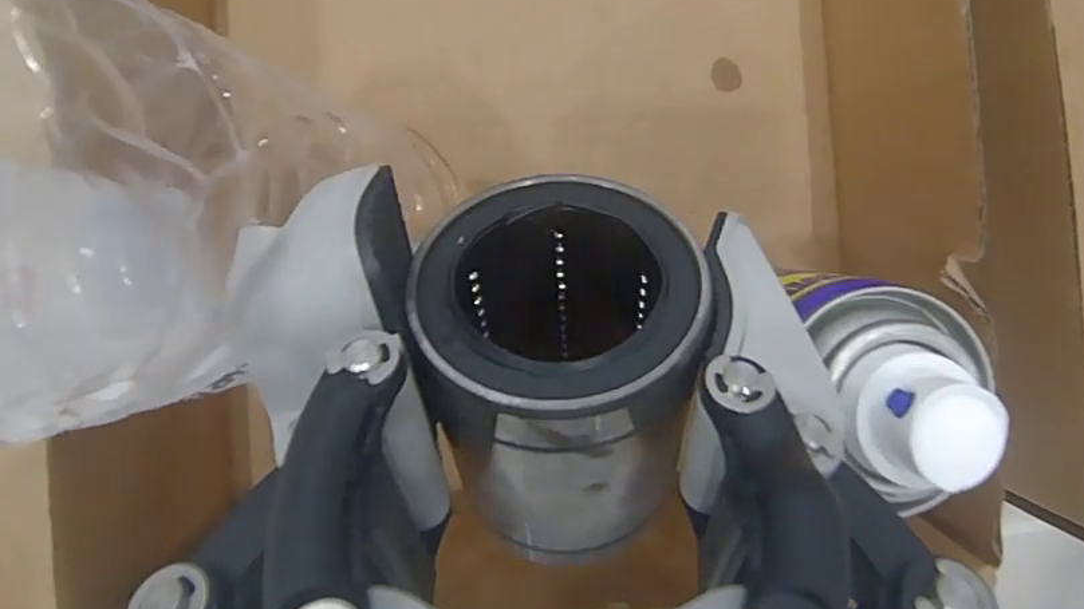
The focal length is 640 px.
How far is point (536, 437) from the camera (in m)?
0.10
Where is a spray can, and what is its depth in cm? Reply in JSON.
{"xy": [917, 387], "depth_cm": 10.8}
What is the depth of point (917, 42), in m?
0.17
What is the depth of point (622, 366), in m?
0.10
